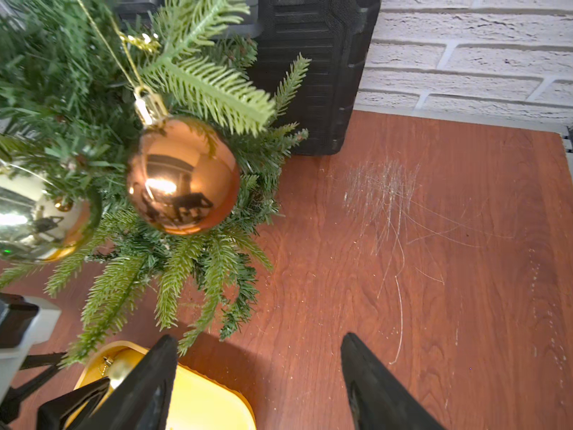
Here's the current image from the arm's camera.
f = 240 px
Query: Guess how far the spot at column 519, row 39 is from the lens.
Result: 425 mm
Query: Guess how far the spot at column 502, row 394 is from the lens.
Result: 347 mm
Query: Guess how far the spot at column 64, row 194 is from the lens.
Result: 110 mm
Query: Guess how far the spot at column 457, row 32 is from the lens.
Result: 430 mm
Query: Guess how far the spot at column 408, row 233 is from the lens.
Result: 423 mm
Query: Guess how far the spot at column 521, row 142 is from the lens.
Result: 487 mm
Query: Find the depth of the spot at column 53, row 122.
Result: 104 mm
